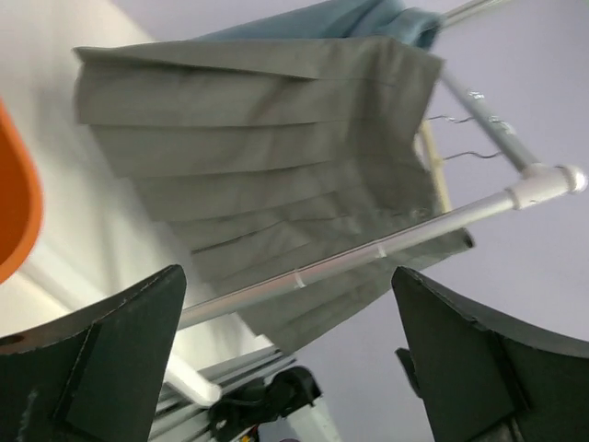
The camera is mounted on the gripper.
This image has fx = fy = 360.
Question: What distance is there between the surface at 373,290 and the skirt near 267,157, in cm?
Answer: 39.2

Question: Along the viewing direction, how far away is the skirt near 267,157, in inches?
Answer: 16.3

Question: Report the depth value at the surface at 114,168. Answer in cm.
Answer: 42.3

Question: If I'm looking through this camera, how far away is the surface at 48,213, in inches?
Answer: 16.7

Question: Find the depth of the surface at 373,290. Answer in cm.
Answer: 69.3

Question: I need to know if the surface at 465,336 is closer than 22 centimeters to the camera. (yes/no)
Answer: yes

